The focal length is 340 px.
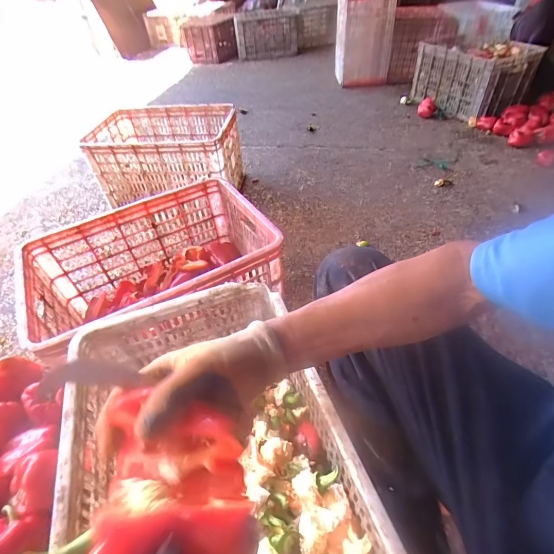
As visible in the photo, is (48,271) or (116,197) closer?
(48,271)

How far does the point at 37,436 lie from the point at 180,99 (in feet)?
4.708

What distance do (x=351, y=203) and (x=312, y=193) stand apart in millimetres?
135

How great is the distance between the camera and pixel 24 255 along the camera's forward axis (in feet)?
2.332

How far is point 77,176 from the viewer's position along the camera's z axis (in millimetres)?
1341

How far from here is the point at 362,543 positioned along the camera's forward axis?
0.414 metres

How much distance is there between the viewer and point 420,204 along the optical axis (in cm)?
96.5

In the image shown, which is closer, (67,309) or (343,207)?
(67,309)

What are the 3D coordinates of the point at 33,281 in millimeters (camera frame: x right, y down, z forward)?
(-502, 10, 693)

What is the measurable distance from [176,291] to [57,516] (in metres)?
0.343

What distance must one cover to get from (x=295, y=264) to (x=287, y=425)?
509 mm

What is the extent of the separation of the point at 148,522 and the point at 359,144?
1242 millimetres

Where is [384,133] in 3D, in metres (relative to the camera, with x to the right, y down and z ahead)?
(0.361, -0.480, 1.124)

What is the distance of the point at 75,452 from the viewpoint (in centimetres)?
42.5

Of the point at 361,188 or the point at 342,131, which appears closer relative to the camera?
the point at 361,188

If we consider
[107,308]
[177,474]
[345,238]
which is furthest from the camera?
[345,238]

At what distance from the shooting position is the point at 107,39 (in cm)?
207.7

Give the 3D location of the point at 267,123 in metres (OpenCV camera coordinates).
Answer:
(-0.036, -0.578, 1.263)

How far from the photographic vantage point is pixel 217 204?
87.8 cm

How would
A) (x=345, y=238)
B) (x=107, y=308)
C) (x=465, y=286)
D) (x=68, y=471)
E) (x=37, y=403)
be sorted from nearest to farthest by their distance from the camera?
(x=465, y=286) < (x=68, y=471) < (x=37, y=403) < (x=107, y=308) < (x=345, y=238)

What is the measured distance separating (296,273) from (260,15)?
3.633 ft

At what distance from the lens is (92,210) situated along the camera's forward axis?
3.923 feet

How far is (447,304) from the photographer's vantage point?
0.343 meters
